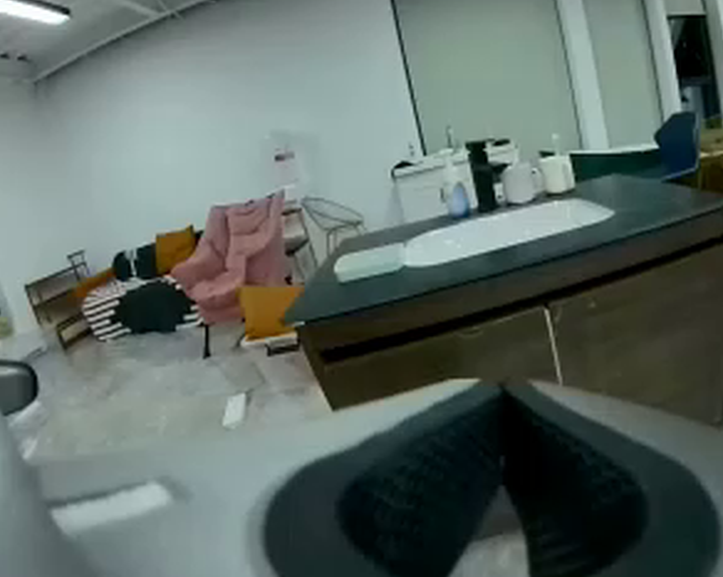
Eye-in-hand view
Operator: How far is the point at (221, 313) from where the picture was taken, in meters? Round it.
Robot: 2.47 m
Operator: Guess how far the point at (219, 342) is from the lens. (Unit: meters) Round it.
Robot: 2.82 m
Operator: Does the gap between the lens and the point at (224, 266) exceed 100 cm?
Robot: yes
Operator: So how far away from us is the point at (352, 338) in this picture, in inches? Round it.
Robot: 24 in
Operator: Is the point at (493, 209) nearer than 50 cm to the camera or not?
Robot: no
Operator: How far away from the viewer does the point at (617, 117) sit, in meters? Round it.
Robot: 2.75 m
